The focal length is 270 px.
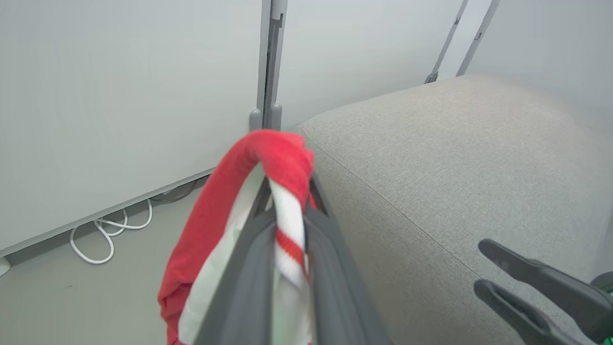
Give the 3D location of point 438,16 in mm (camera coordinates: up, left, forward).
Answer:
(690, -587, 1141)

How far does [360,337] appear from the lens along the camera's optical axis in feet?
0.178

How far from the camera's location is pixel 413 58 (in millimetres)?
1224

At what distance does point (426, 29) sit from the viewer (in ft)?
3.762

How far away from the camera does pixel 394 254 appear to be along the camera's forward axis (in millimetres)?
415

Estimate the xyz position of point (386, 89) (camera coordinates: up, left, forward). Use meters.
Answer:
(0.386, -0.373, 1.233)

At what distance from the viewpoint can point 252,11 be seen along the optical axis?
597 mm

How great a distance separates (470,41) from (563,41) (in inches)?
14.50

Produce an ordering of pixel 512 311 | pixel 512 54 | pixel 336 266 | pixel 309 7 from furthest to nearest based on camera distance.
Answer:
pixel 512 54 → pixel 309 7 → pixel 512 311 → pixel 336 266

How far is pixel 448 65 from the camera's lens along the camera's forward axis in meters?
1.405

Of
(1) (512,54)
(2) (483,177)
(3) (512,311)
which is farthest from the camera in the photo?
(1) (512,54)

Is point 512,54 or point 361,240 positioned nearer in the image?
point 361,240

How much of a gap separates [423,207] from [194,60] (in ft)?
1.807

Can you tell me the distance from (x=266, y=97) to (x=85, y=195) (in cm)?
52.0

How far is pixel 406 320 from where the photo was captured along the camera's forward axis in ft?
1.409

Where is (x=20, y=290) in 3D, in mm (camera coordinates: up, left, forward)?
(-260, 621, 538)

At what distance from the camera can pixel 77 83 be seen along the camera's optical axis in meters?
0.452

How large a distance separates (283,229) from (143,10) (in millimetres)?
574

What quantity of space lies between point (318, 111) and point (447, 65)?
893 millimetres

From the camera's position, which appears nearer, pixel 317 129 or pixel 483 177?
pixel 483 177

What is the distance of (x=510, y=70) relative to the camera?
116.9 cm

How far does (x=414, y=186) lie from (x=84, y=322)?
69.1 cm

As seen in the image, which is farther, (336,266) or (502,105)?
(502,105)
